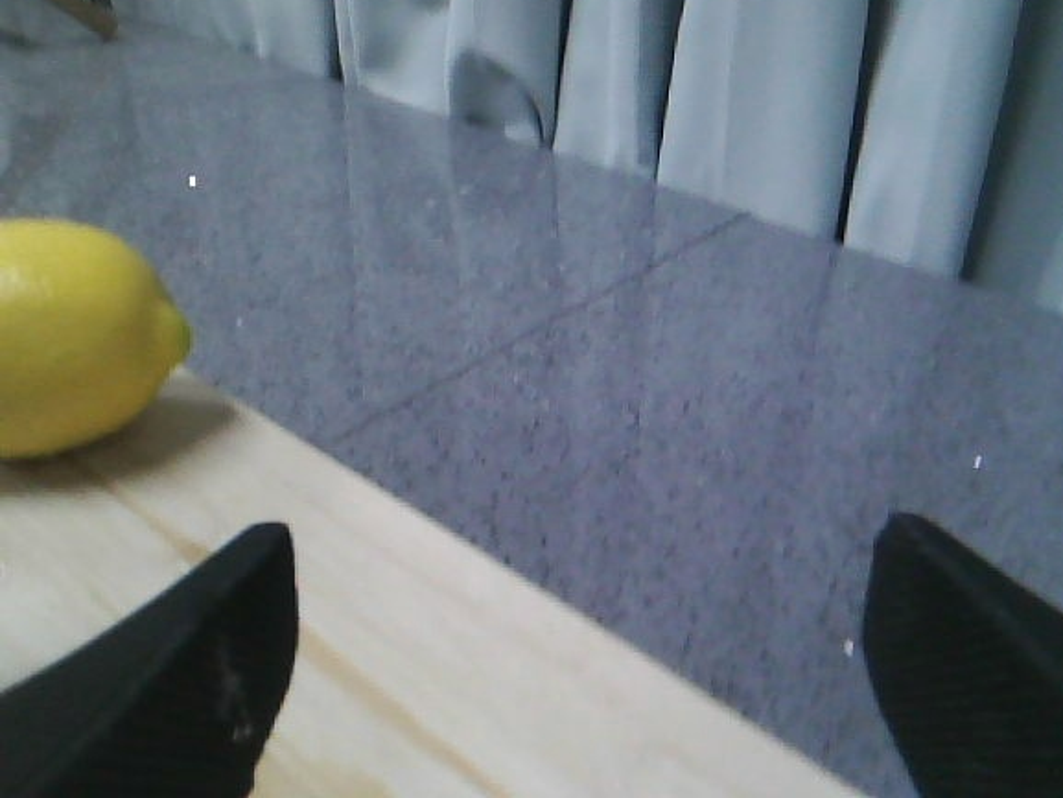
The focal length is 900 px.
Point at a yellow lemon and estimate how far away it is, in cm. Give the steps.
Pixel: (93, 327)
Opposite edges: (94, 229), (94, 437)
Apparent size = 437 − 229 = 208 px
Real size ≈ 5.8 cm
Distance from the camera = focal length × real size ÷ apparent size = 900 × 5.8 ÷ 208 = 25.1 cm
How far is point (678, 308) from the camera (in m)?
0.419
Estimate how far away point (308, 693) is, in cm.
20.3
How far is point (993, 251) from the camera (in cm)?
46.1
